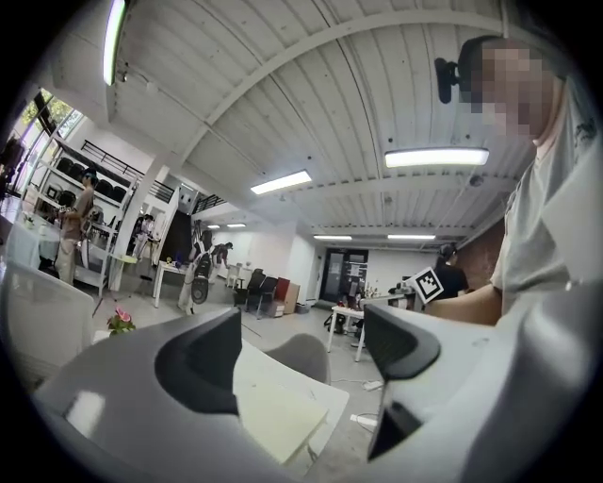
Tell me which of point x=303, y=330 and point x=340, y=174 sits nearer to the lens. Point x=340, y=174 sits closer.
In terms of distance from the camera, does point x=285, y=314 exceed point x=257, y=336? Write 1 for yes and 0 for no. 1
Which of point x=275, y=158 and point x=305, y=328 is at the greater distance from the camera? Farther: point x=305, y=328
